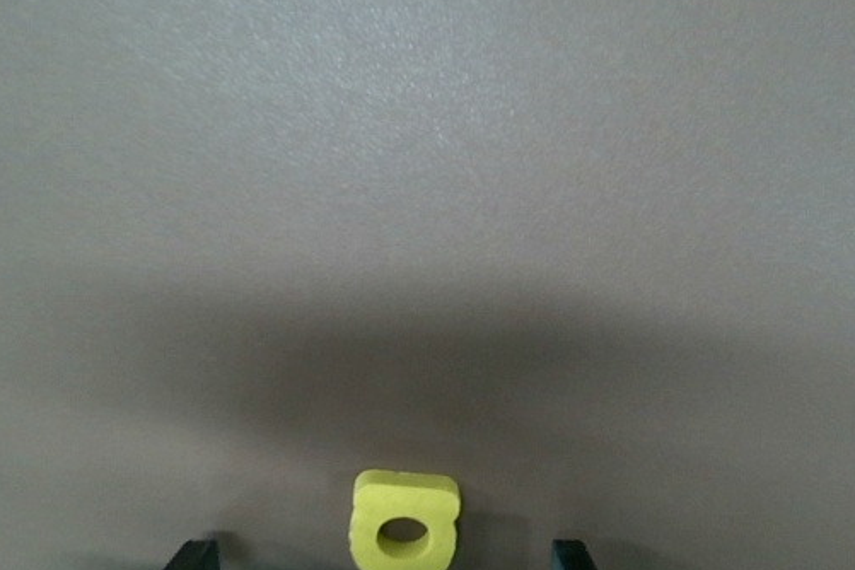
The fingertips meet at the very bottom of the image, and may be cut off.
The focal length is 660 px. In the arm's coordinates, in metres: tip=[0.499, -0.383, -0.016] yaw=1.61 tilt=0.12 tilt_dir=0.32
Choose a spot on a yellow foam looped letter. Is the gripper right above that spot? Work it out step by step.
Yellow foam looped letter: pixel (384, 494)
Going straight down, the gripper lands at: (385, 562)
Gap right in the picture ≈ 0.001 m
Gap up in the picture ≈ 0.026 m
Picture right, in the arm's axes = (cos(yaw), sin(yaw)) = (cos(1.61), sin(1.61)) = (-0.039, 0.999)
Picture up, in the arm's axes = (-sin(yaw), cos(yaw)) = (-0.999, -0.039)
Move = gap right × picture right + gap up × picture up = 0.001 × (-0.039, 0.999) + 0.026 × (-0.999, -0.039) = (-0.026, 0.000) m
New position = tip + move = (0.499, -0.383) + (-0.026, 0.000) = (0.473, -0.383) m
Distance to move = √((-0.026)² + 0.000²) = 0.026 m
Lined up (within 0.02 m)? 0.026 ≥ 0.02, so no
